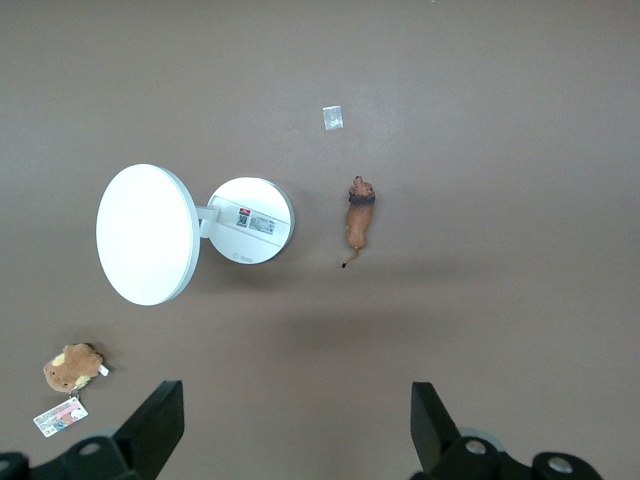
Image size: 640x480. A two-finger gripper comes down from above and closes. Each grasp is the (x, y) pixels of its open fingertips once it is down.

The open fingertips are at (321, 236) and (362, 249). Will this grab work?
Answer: No

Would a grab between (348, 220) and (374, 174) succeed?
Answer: No

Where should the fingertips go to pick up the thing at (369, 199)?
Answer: [[333, 208], [387, 208]]

